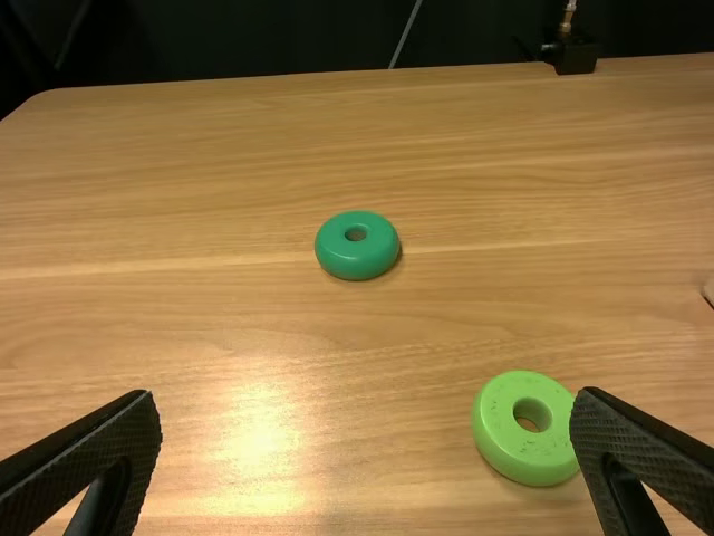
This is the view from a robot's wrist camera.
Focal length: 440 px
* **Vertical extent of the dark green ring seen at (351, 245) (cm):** 1.9
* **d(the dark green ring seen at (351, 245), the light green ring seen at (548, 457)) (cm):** 16.5
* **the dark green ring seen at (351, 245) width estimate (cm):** 5.6
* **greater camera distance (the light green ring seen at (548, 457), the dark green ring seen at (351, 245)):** dark green ring
